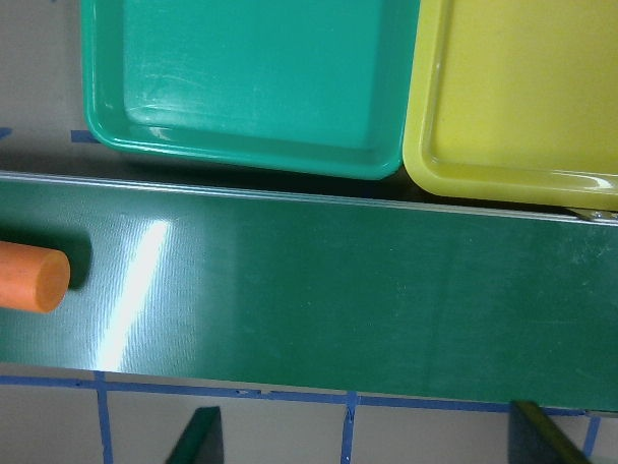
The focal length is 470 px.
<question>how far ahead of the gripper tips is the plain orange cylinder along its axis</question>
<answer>0.154 m</answer>
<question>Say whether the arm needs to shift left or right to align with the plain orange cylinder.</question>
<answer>left</answer>
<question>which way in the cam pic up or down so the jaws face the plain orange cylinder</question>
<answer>up</answer>
